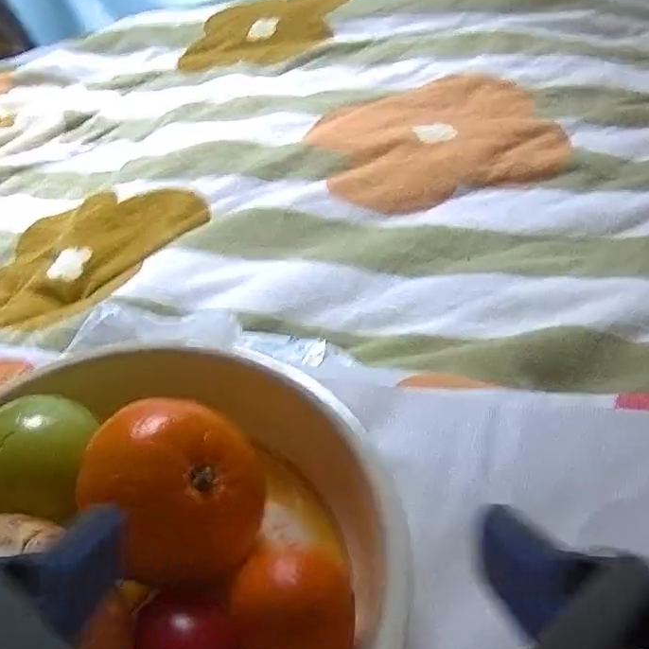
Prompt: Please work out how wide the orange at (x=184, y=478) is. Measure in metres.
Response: about 0.056 m

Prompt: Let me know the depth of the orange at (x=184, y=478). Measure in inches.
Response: about 7.6 in

